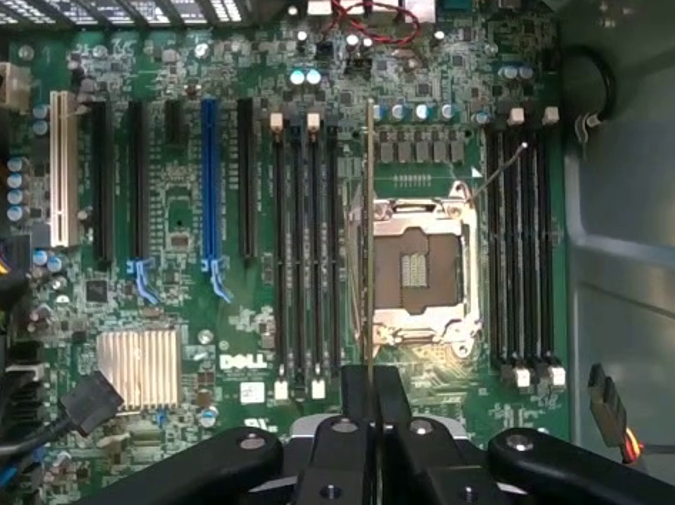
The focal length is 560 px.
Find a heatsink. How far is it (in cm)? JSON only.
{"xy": [137, 358], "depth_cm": 31.7}
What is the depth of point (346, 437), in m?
0.097
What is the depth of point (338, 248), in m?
0.327
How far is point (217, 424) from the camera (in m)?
0.322
